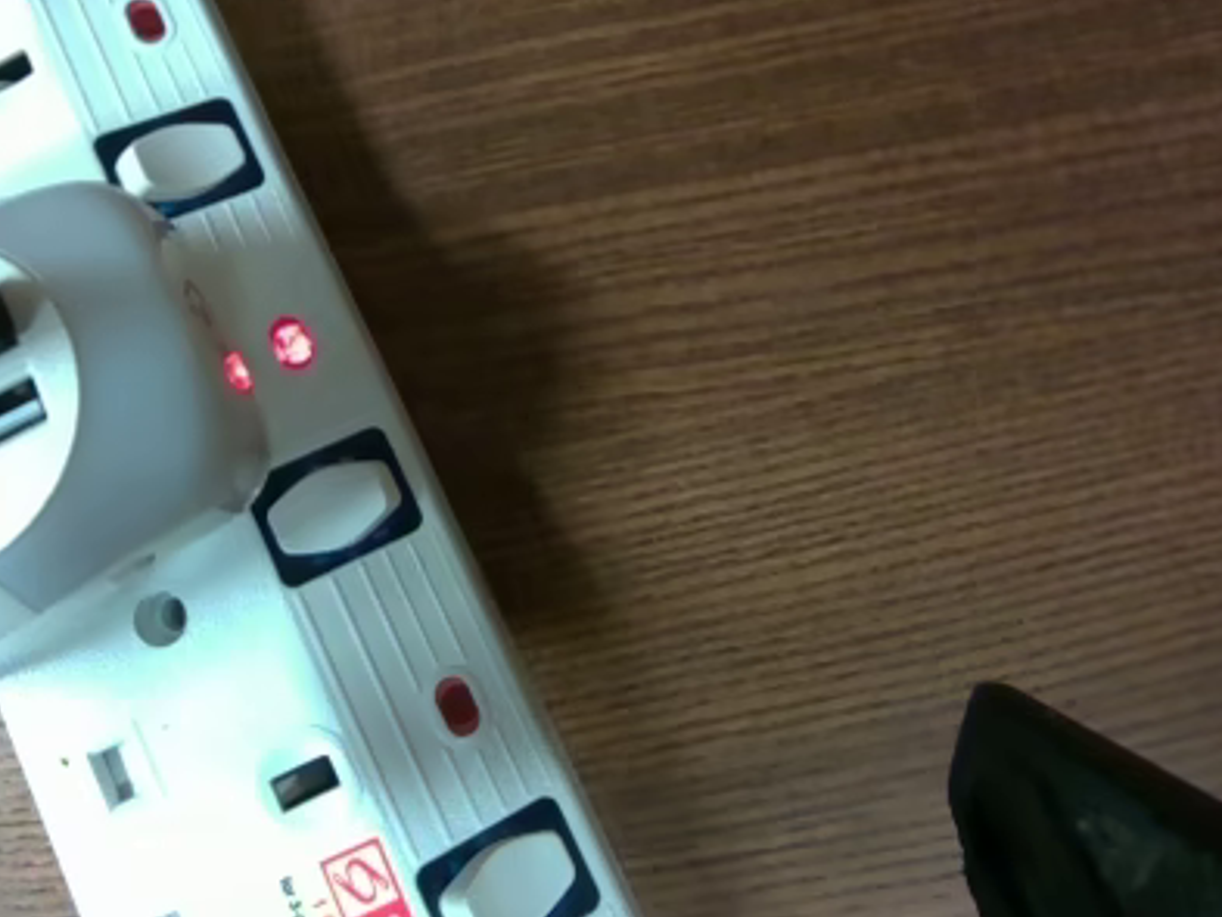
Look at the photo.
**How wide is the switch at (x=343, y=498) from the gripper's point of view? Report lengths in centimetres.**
1.1

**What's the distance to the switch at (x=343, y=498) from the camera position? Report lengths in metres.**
0.136

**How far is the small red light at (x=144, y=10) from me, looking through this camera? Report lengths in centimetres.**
15.0

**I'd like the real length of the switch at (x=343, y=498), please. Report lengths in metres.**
0.017

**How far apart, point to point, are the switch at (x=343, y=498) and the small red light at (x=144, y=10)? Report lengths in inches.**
3.1

